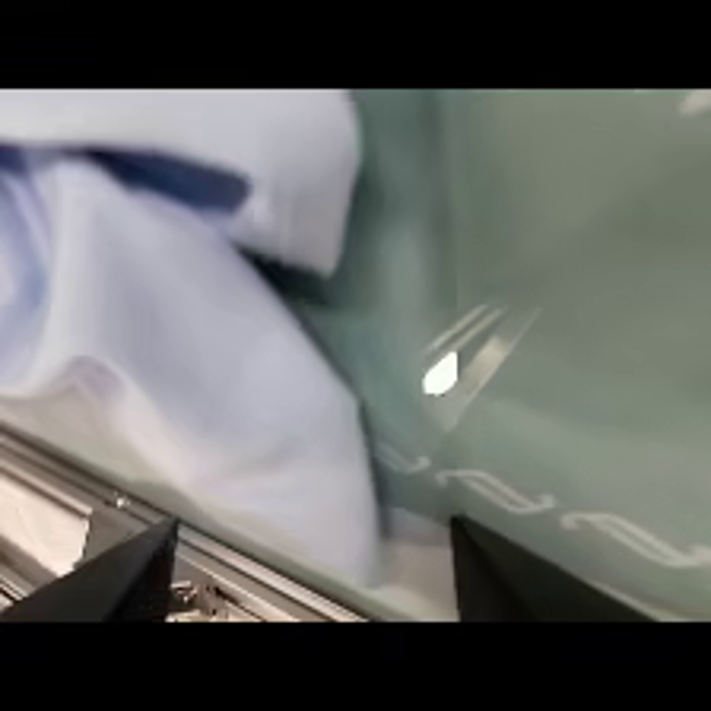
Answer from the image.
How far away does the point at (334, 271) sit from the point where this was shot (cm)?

20.9cm

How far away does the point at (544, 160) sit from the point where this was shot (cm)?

15.3cm

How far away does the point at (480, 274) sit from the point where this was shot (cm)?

17.9cm

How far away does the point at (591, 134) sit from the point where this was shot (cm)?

14.5cm

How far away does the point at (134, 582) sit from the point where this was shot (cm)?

15.7cm

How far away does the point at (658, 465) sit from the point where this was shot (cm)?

17.6cm

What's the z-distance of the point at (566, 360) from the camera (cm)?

17.6cm

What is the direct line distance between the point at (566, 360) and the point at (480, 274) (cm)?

2.9cm

